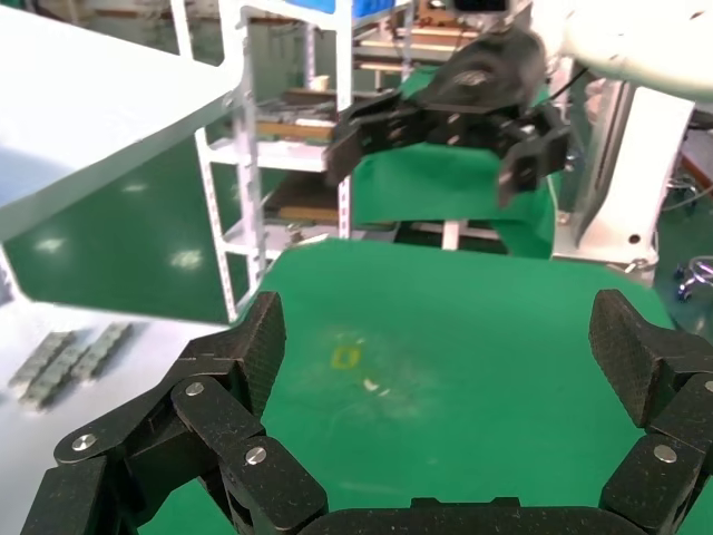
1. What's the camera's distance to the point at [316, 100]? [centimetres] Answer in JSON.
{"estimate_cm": 190.6}
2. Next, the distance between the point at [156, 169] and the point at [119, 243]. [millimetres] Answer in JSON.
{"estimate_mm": 984}
